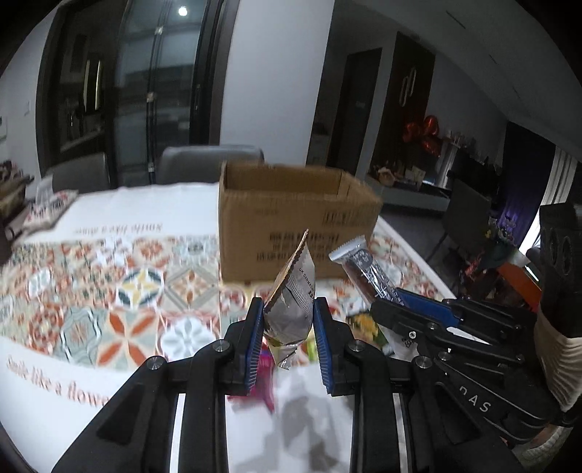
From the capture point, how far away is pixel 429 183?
2.635m

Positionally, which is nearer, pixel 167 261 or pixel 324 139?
pixel 167 261

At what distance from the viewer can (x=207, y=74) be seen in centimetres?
101.6

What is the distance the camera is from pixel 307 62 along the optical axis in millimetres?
1039

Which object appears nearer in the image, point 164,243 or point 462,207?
point 164,243

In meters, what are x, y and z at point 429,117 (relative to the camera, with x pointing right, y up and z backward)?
(1.780, 1.641, -2.052)

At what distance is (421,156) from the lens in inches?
92.45

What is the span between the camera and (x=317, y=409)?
0.661 ft

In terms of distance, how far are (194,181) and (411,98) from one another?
2643 millimetres

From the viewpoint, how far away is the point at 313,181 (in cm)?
41.3

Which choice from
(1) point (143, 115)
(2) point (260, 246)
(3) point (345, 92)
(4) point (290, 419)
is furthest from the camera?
(3) point (345, 92)

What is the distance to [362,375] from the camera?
6.5cm

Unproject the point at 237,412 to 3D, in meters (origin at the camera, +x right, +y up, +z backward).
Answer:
(-0.054, -0.176, -0.188)

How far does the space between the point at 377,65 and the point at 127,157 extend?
2.870 metres

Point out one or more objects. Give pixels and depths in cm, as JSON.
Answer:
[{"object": "open cardboard box", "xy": [291, 218], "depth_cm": 28.7}, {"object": "pink wrapper", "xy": [266, 368], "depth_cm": 22.1}, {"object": "crumpled silver snack pouch", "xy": [291, 302], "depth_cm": 10.9}]

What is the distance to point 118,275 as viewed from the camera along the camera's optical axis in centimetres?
30.4

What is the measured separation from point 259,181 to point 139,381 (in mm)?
376

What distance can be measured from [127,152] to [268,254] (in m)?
1.555
